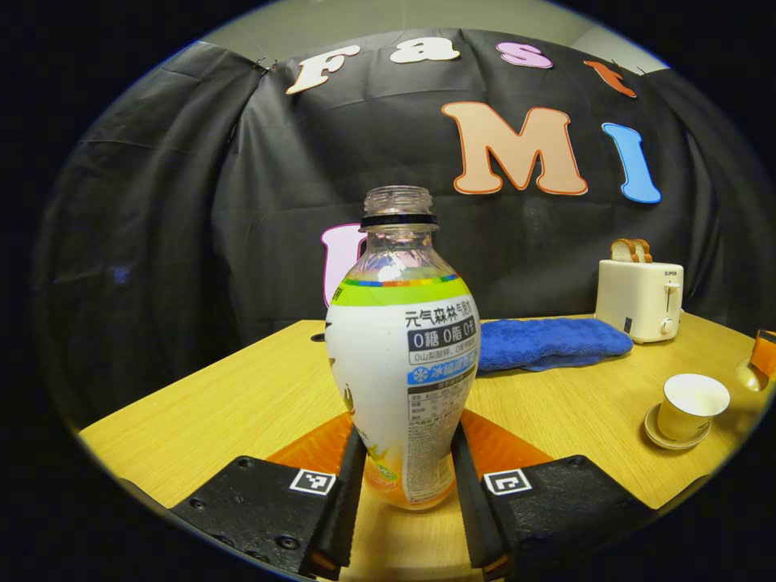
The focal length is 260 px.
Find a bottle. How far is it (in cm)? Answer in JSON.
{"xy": [401, 320], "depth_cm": 7.4}
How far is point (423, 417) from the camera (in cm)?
8.1
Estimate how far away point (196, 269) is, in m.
0.538
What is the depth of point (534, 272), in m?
0.572
